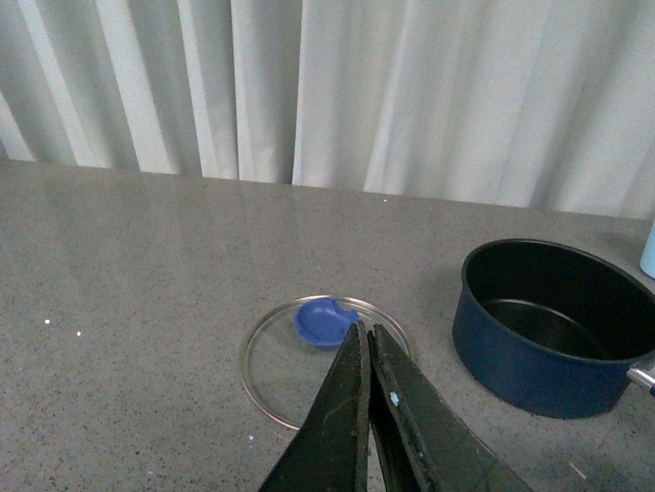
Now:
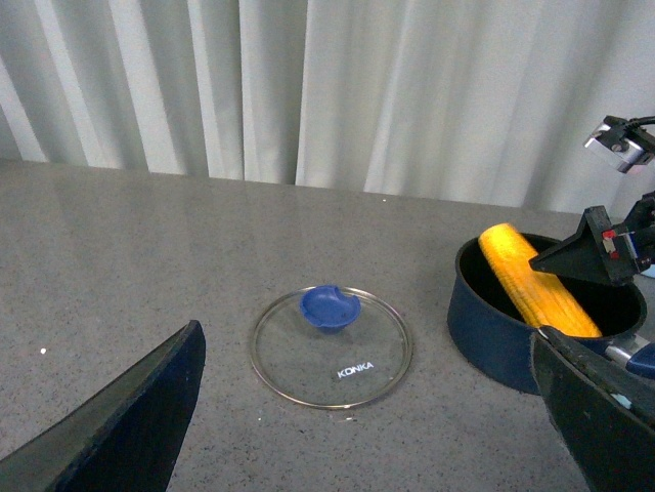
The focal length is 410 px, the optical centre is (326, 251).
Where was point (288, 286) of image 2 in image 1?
[283, 295]
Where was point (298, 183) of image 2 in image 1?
[295, 183]
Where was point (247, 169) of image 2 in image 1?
[241, 168]
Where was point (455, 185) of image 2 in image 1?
[460, 184]
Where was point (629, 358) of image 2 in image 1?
[653, 382]
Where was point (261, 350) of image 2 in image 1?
[253, 367]
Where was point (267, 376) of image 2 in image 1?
[259, 397]
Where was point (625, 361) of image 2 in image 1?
[650, 385]
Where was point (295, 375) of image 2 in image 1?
[289, 396]
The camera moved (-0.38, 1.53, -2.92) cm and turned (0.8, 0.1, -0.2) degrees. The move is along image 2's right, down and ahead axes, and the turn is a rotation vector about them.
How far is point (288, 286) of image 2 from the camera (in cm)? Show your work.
In image 1: (283, 295)
Lens distortion: small
With the camera's turn undone = (283, 295) rotated by (-0.8, -0.1, 0.2) degrees = (282, 301)
Shift in y = 301 − 286 = 15 px
Pixels from centre = 301 − 251 = 50 px
Depth = (focal length × move down − pixels from centre × move ahead) ÷ shift = (410 × 1.53 − 50 × (-2.92)) ÷ 15 = (627.3 − (-146)) ÷ 15 = 773.3 ÷ 15 = 51.6 cm
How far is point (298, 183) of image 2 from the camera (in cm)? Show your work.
In image 1: (295, 183)
Lens distortion: small
With the camera's turn undone = (295, 183) rotated by (-0.8, -0.1, 0.2) degrees = (295, 189)
Shift in y = 189 − 183 = 6 px, too small to triangulate
Depth by eye ≈ 76.9 cm
